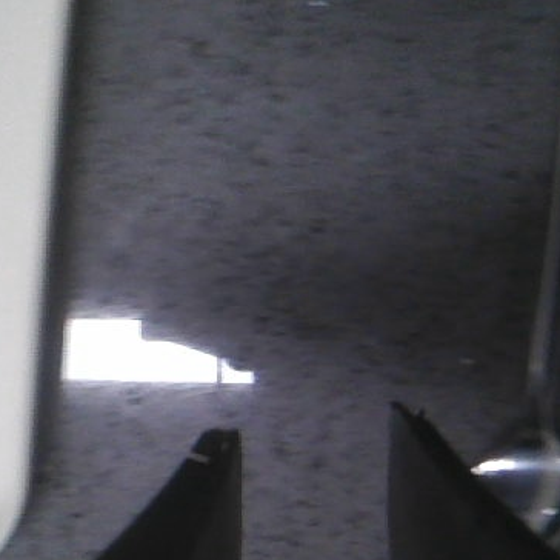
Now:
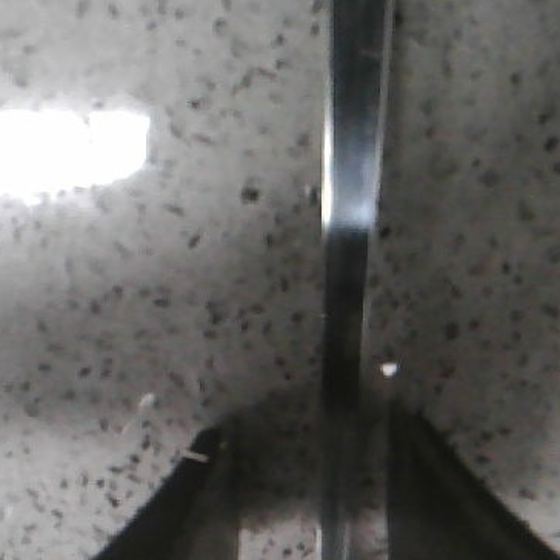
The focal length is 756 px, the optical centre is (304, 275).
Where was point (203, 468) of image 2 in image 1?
on the gripper
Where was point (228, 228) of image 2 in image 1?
[489, 194]
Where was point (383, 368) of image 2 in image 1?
out of view
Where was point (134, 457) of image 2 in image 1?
[425, 331]
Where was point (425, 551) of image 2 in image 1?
on the gripper
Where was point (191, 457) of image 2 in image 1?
on the gripper
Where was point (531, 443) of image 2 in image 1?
out of view
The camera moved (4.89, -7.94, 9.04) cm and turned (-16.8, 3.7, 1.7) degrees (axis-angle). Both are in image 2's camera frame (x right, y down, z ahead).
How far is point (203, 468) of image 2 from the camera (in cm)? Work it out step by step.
In image 1: it moves with the camera, so can't triangulate
Estimated depth ≈ 9.8 cm
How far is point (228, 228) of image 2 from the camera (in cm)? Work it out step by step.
In image 1: (489, 194)
Lens distortion: small
Corrected for the turn = (489, 194) rotated by (16.8, -3.7, -1.7) degrees = (444, -47)
Shift in y = -47 - 228 = -275 px
Pixels from centre = -47 - 275 = -322 px
Depth = (focal length × move down - pixels from centre × move ahead) / shift = (756 × (-7.94) - (-322) × 9.04) / (-275) = (-6002.64 - (-2910.88)) / (-275) = -3091.76 / (-275) = 11.2 cm
